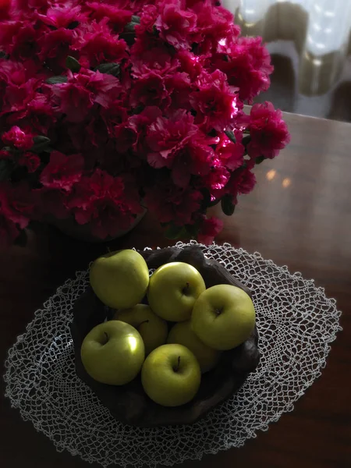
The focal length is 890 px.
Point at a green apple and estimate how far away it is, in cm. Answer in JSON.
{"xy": [223, 317], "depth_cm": 104.3}
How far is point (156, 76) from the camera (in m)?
0.996
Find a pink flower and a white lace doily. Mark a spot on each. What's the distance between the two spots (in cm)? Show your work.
Pink flower: pixel (104, 203), depth ~ 100.1 cm
White lace doily: pixel (222, 427), depth ~ 107.3 cm
Offset across the image ~ 29.9 cm
Depth offset = 107.3 - 100.1 = 7.2 cm
Straight-line distance = sqrt(offset across the image**2 + depth offset**2) = sqrt(29.9**2 + 7.2**2) = 30.8 cm
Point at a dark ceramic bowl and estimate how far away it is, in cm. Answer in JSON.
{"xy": [133, 392], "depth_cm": 103.8}
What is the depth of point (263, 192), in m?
1.294
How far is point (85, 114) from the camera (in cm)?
98.2
